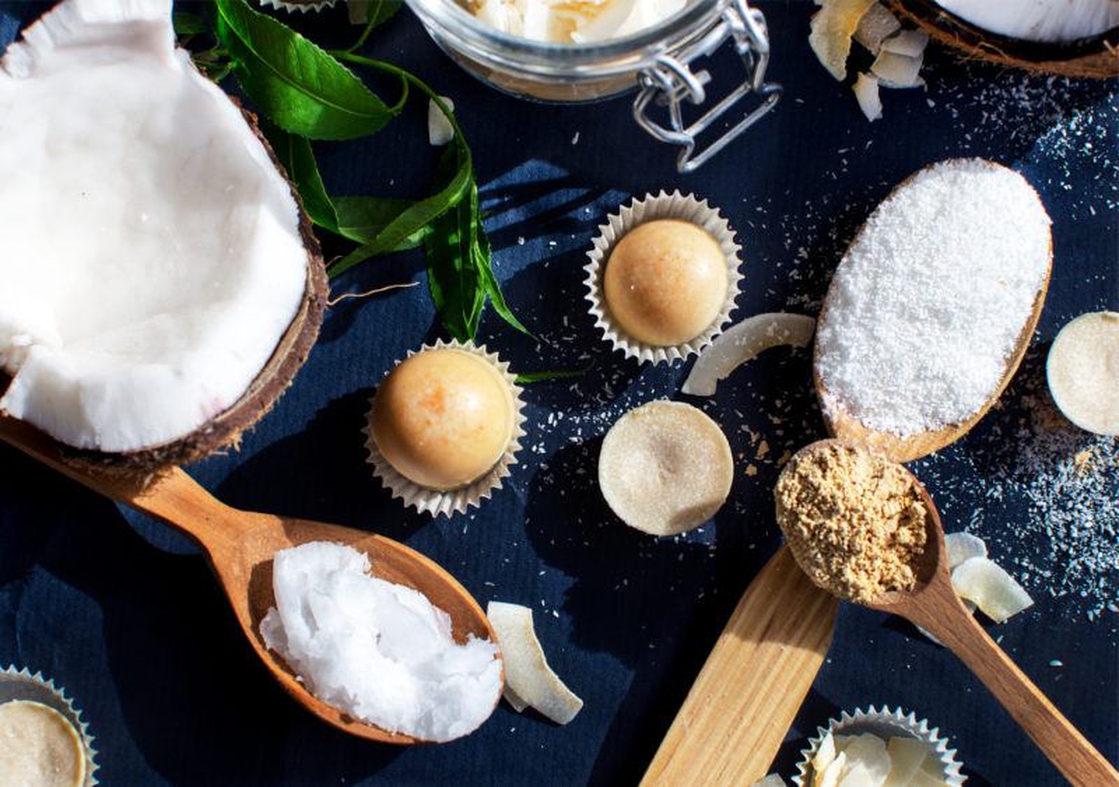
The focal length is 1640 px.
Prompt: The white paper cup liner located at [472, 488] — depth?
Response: ~41.2cm

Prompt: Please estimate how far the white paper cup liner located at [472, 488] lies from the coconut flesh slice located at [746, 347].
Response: ~7.8cm

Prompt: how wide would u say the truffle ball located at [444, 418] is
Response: ~3.4cm

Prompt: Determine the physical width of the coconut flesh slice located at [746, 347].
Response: ~0.9cm

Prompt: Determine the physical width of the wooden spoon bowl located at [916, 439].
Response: ~6.0cm

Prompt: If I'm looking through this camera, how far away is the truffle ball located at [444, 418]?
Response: ~39.0cm

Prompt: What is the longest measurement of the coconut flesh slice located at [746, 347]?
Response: ~3.7cm

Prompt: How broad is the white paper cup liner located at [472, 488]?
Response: ~4.3cm

